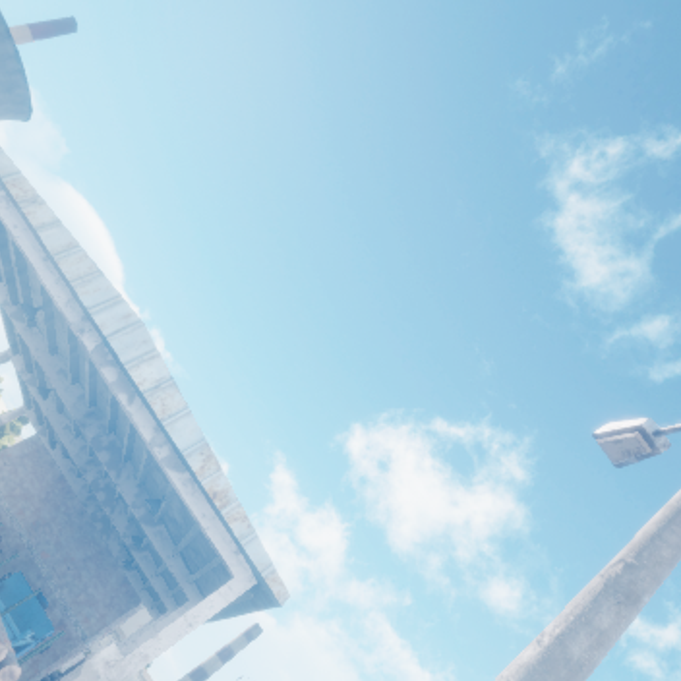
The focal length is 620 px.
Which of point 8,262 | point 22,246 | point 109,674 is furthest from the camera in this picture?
point 8,262

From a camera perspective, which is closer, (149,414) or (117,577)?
(149,414)

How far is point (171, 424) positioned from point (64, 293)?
4202 millimetres

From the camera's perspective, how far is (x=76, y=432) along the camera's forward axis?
24.9 meters

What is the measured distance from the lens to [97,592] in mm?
29880

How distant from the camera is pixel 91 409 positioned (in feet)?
67.3

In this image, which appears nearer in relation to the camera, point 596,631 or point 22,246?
point 596,631

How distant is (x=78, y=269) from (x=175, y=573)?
10239mm

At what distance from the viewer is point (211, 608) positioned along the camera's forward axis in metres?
12.7

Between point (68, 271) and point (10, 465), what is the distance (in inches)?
845

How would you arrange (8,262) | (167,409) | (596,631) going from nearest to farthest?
1. (596,631)
2. (167,409)
3. (8,262)

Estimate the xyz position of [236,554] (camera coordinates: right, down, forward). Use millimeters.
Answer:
(-2355, 4829, 13370)

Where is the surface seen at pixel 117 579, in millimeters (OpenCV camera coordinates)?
(-11635, 12444, 30495)

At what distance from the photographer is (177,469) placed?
1374cm

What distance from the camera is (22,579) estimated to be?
24618mm

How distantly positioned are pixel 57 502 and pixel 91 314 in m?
21.2

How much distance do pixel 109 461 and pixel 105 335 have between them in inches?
294

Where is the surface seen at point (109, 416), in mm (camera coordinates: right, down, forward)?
(-7280, 2462, 18860)

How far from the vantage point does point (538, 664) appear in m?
3.21

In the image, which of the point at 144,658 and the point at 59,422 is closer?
the point at 144,658

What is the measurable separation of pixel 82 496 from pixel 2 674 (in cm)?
2455

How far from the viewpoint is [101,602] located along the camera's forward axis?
29.8 m

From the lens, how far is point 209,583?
58.0 feet
